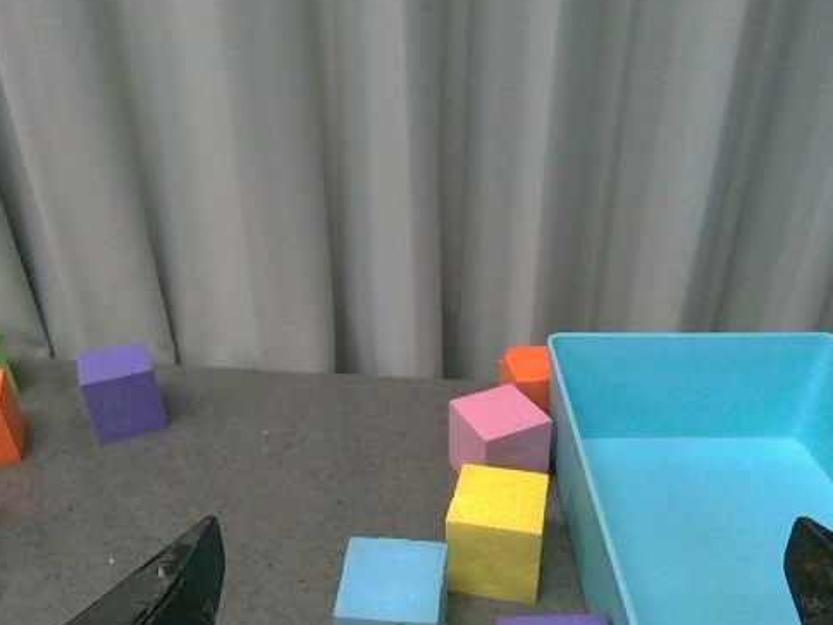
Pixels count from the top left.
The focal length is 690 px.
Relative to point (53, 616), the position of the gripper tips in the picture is higher.
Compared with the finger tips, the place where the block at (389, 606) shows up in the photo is lower.
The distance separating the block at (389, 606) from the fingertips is 11.7 inches.
